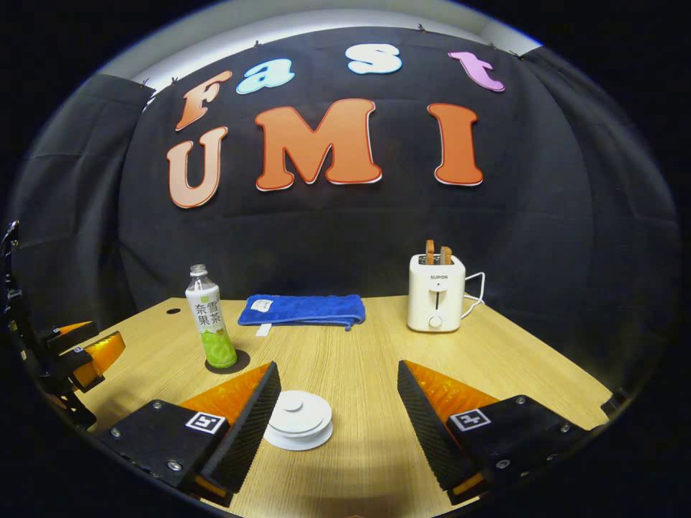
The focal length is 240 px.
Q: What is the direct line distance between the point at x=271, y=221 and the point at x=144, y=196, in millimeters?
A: 573 millimeters.
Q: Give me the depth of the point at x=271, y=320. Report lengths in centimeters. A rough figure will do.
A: 55 centimeters.
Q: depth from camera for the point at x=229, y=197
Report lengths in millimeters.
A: 657 millimeters.
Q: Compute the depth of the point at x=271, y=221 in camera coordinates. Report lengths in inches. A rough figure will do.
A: 27 inches.
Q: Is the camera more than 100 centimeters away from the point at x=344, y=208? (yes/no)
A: No.
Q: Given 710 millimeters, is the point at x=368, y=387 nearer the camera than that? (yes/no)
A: Yes.
